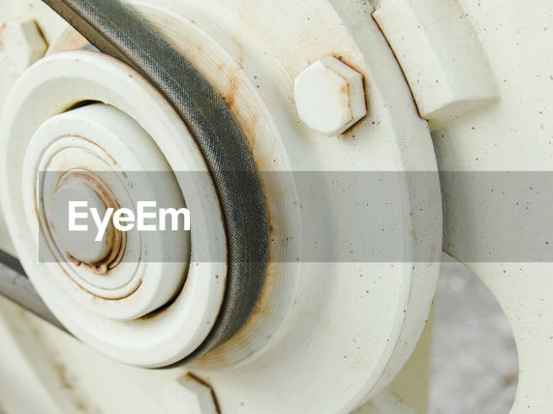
Query: Give the depth of the hexagonal bolt located at [330, 96] relative to the camera. [cm]
Result: It's roughly 36.8 cm from the lens.
Query: Check whether the distance from the camera to the spot at pixel [371, 280] exceeds 20 cm. Return a boolean.
Result: True
Query: Calculate the distance from the hexagonal bolt located at [330, 96] to the spot at pixel [209, 37]. [cm]
Result: Close to 4.6 cm.
Query: From this vantage point, how far off is the spot at pixel [59, 178]? [cm]
Result: 40.8 cm or so.
Query: Camera distance of the spot at pixel [326, 256]? [cm]
Result: Depth: 40.1 cm.
